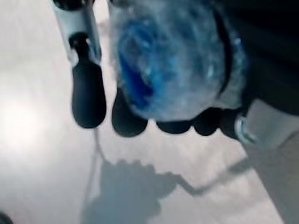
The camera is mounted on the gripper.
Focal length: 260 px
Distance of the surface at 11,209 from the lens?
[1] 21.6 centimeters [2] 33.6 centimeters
2
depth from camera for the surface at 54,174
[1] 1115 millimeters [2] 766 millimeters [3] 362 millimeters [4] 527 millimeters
3
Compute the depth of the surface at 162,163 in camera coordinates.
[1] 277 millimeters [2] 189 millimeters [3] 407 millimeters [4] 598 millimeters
3
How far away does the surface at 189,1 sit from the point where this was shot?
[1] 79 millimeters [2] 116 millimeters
1
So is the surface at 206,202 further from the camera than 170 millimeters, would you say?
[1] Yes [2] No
1
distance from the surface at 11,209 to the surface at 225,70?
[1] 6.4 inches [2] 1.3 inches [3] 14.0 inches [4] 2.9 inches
3
